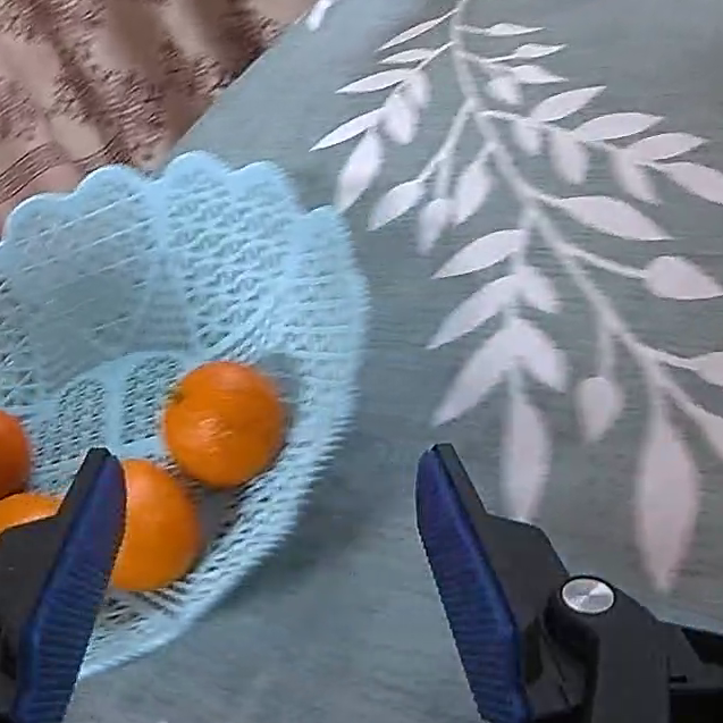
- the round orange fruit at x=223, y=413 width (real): 0.04 metres
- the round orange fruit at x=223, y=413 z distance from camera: 0.20 metres
